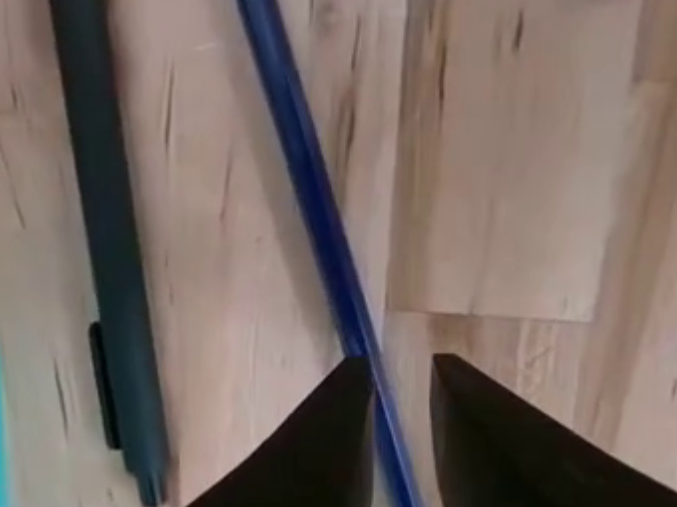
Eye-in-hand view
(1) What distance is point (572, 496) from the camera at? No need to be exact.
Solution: It's 6 centimetres away.
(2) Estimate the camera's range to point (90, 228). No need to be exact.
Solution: That's 13 centimetres.
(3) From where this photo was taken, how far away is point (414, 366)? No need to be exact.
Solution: It's roughly 14 centimetres from the lens.
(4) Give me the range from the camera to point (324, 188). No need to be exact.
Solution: It's about 13 centimetres away.
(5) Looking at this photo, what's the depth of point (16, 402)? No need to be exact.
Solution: It's roughly 15 centimetres from the lens.
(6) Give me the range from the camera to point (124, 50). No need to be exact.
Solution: The camera is 13 centimetres from point (124, 50).
